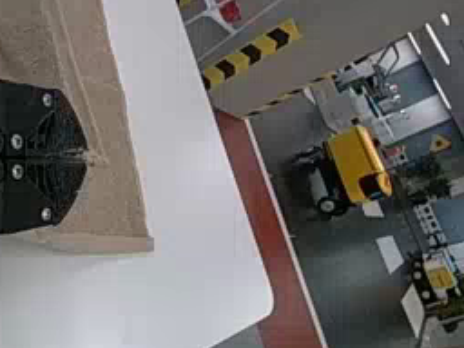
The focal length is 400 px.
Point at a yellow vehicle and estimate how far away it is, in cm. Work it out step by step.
Pixel: (348, 178)
Endpoints: (329, 140), (359, 203)
Apparent size = sqrt((359 - 329)**2 + (203 - 140)**2) = 70 px
True size ~ 71.9 cm
Distance from the camera = focal length * true size / apparent size = 400 * 71.9 / 70 = 410.9 cm
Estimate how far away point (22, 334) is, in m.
0.286
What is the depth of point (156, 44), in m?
0.658
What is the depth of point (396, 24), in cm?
248.5
